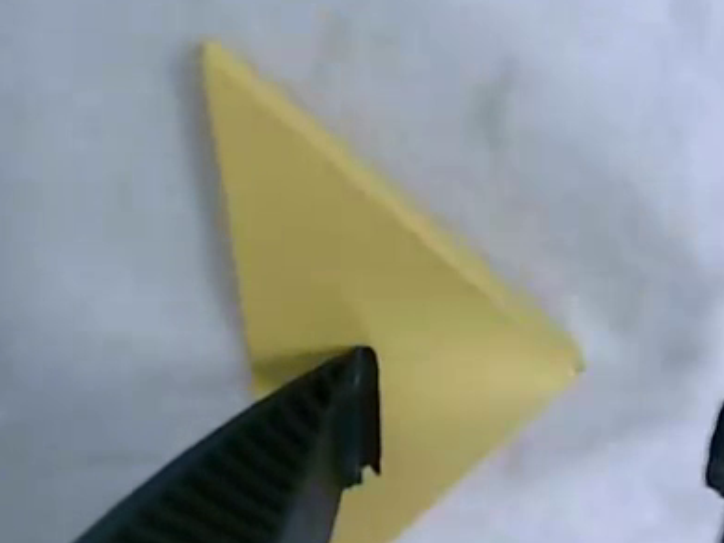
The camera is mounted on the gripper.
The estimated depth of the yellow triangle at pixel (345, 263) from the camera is 5.1 inches.
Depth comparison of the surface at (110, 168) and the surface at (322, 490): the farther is the surface at (110, 168).
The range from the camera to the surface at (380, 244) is 5.0 inches.
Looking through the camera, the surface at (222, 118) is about 4.8 inches away.
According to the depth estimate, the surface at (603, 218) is 4.8 inches from the camera.
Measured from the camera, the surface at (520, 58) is 4.8 inches away.
